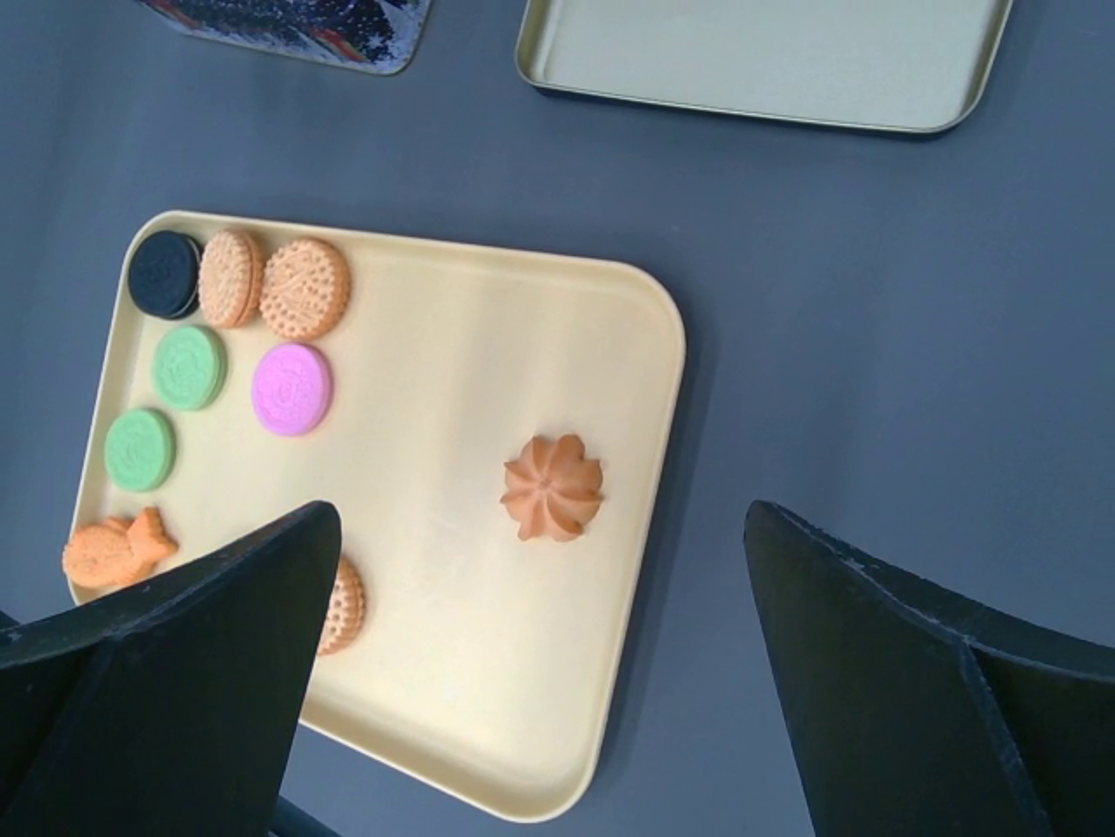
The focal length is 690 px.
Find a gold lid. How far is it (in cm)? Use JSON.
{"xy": [767, 61], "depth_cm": 25.8}
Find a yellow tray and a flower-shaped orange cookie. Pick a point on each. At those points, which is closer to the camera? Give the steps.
Yellow tray: pixel (457, 436), depth: about 29.4 cm
Flower-shaped orange cookie: pixel (554, 487), depth: about 26.7 cm
Compare the depths: 26.7 < 29.4
Closer to the camera: flower-shaped orange cookie
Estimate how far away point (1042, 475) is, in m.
0.218
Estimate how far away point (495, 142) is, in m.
0.299
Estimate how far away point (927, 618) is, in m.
0.083
